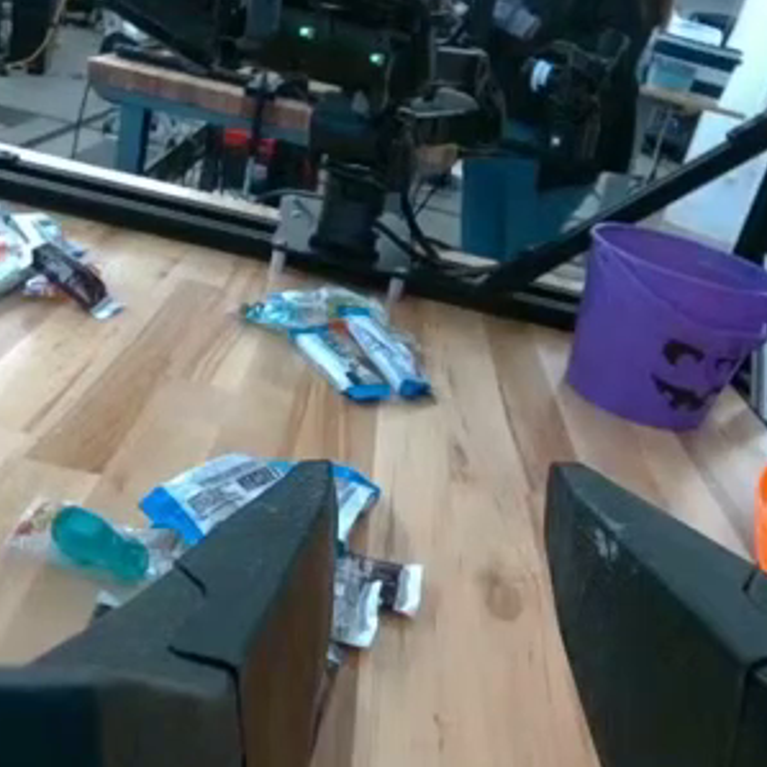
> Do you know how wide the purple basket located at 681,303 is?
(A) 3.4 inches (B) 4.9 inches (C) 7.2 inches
(B)
